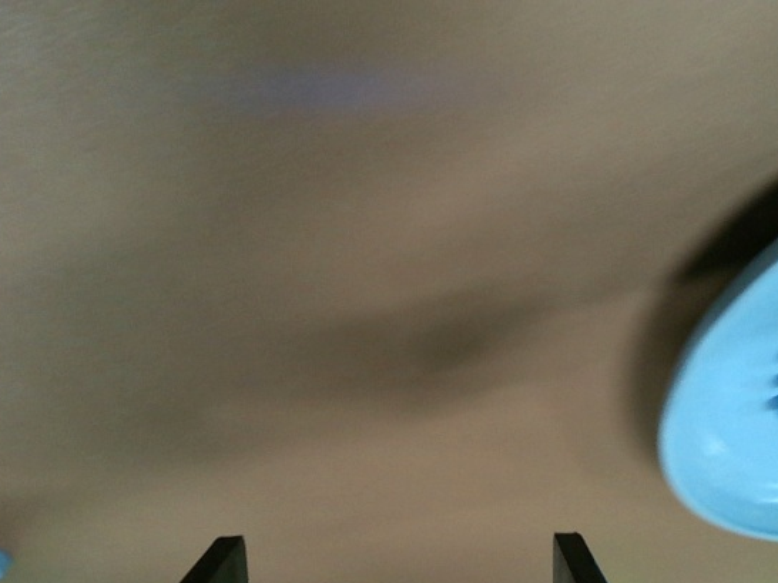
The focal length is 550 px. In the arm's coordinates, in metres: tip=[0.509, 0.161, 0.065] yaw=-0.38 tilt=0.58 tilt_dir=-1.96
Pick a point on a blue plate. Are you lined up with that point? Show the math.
Blue plate: at (777, 414)
Spot straight below the gripper: (409, 385)
Gap right in the image: about 0.147 m
Gap up in the image: about -0.012 m
Image right, in the arm's axes = (cos(yaw), sin(yaw)) = (cos(-0.38), sin(-0.38)) = (0.929, -0.371)
Image up, in the arm's axes = (-sin(yaw), cos(yaw)) = (0.371, 0.929)
Move = gap right * image right + gap up * image up = 0.147 * (0.929, -0.371) + (-0.012) * (0.371, 0.929) = (0.132, -0.066) m
Goal = tip + move = (0.509, 0.161) + (0.132, -0.066) = (0.641, 0.095) m
Length of the move = sqrt(0.132^2 + (-0.066)^2) = 0.148 m
Lined up (within 0.02 m)? 0.148 >= 0.02, so no
